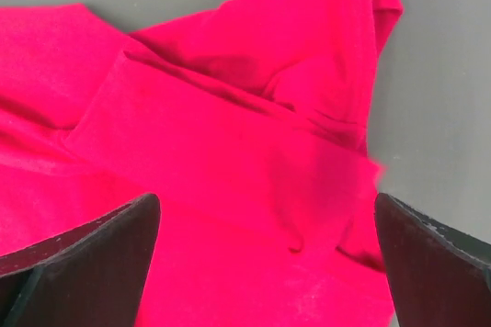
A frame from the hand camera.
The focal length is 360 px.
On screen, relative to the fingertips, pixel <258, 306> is lower.
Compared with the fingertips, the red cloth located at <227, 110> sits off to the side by 2.5 cm left.
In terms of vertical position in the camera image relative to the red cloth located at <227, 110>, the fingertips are further down.
